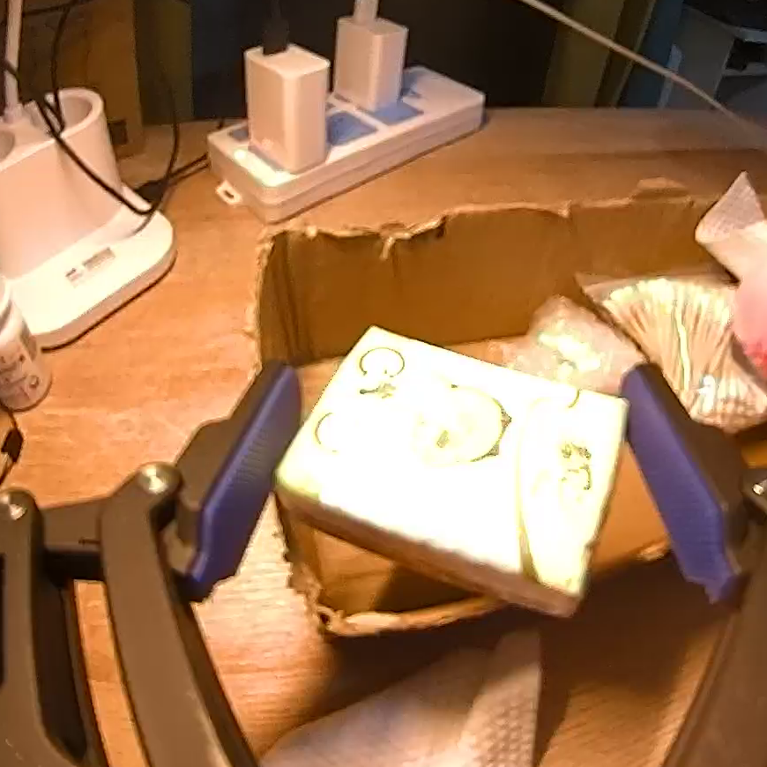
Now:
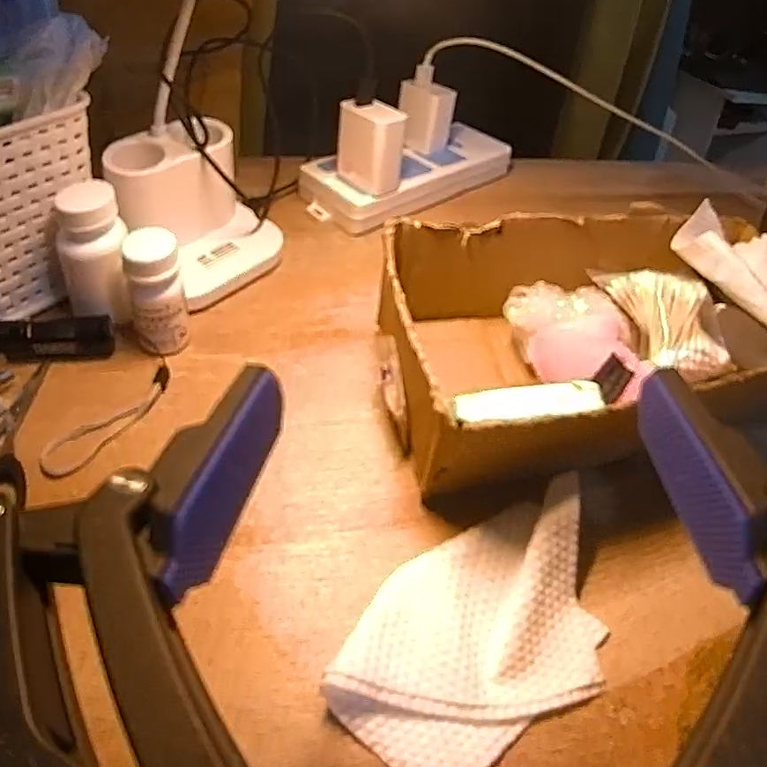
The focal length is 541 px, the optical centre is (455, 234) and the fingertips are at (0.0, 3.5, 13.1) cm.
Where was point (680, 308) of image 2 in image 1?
[706, 333]
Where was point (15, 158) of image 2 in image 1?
out of view
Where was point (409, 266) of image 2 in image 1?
[305, 289]
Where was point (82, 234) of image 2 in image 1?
out of view
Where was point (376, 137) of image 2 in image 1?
[286, 95]
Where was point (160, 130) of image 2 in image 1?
[16, 113]
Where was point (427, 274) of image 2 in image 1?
[332, 298]
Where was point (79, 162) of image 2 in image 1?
out of view
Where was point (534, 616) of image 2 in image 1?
out of view
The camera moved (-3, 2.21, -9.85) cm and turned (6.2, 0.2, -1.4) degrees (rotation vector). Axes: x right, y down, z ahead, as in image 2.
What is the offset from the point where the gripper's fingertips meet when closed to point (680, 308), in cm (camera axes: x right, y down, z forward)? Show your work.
In image 1: (706, 333)
Lens distortion: large, but it mostly cancels out here
Corrected for the turn = (706, 333) rotated by (-6.2, -0.2, 1.4) degrees = (707, 401)
Parallax in y = 401 − 308 = 93 px
Pixels from centre = 401 − 234 = 167 px
Depth = (focal length × move down − pixels from centre × move ahead) ÷ parallax = (541 × 2.21 − 167 × (-9.85)) ÷ 93 = (1195.61 − (-1644.95)) ÷ 93 = 2840.56 ÷ 93 = 30.5 cm
Right of the camera ≈ 13.6 cm
Down from the camera ≈ 4.5 cm
Offset = (right, down, depth) − fingertips = (13.6, 4.5, 30.5) − (0.0, 3.5, 13.1) = (13.6, 1.0, 17.4) cm
Would closing now pinch that exact spot? no
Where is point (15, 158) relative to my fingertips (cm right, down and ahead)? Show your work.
In image 1: out of view, so can't triangulate
Estimated depth ≈ 20.1 cm
Right of the camera ≈ -21.9 cm
Down from the camera ≈ -3.8 cm
Offset = (right, down, depth) − fingertips = (-21.9, -3.8, 20.1) − (0.0, 3.5, 13.1) = (-21.9, -7.3, 7.0) cm
Would closing now pinch that exact spot? no
